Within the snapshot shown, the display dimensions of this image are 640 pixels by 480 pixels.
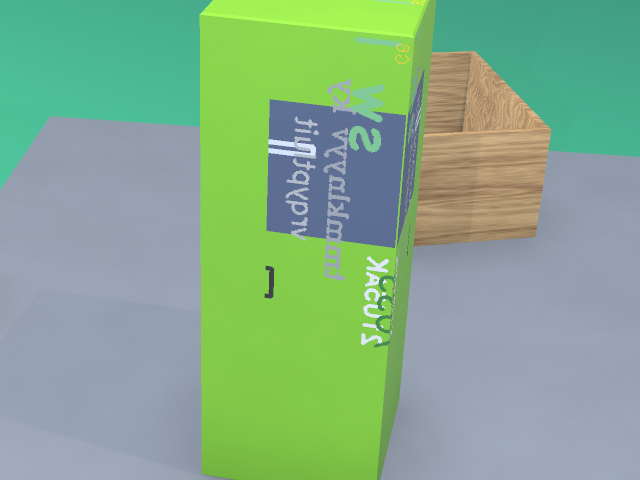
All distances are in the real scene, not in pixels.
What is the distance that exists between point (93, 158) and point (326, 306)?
0.352m

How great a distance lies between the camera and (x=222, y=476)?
49.7 cm

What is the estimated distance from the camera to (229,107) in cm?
41.8

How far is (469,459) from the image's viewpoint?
0.516 m

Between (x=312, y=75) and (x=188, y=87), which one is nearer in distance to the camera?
(x=312, y=75)

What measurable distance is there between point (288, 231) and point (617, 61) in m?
0.595

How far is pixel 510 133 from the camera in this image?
0.657m

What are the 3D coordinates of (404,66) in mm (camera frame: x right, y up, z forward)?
(28, 57, 399)

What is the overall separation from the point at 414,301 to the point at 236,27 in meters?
0.257

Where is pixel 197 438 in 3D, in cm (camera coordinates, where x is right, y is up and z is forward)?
(-5.3, -8.5, 52.1)

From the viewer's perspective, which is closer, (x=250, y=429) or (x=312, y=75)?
(x=312, y=75)

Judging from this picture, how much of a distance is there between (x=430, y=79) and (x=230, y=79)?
1.213 ft

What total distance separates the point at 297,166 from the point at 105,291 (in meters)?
0.229

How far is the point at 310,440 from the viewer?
18.88 inches

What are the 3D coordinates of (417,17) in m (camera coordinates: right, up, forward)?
(0.033, 0.075, 0.409)

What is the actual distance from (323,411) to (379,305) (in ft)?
0.180

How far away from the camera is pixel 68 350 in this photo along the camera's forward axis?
0.574 metres

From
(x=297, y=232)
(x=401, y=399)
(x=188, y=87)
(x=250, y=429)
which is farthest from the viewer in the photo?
(x=188, y=87)

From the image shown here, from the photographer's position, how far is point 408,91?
1.320 feet

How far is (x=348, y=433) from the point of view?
0.474 metres

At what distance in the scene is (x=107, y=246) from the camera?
0.663 m

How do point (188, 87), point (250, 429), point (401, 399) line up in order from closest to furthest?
point (250, 429) < point (401, 399) < point (188, 87)
